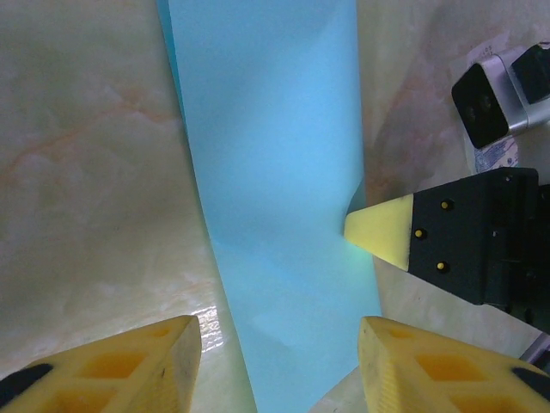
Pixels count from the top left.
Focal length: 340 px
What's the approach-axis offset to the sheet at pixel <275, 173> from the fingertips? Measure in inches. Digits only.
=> 3.0
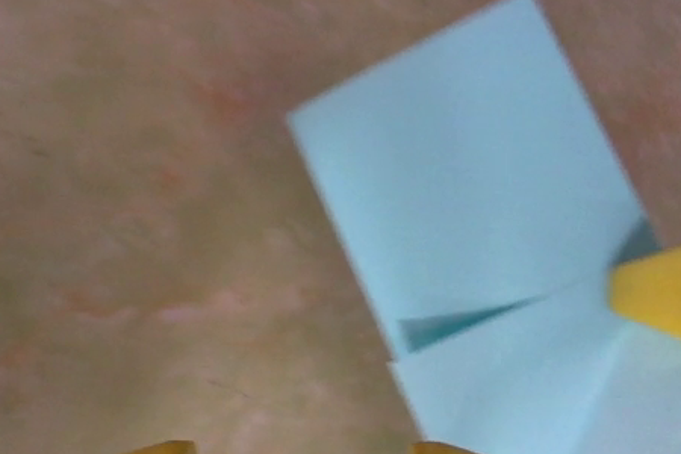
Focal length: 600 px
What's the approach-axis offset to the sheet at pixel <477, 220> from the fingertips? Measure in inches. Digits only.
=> 4.8
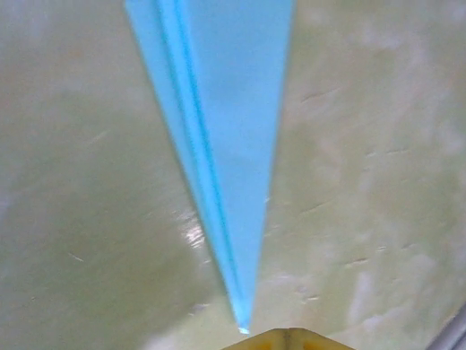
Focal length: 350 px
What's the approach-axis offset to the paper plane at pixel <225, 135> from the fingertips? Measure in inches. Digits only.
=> 1.2
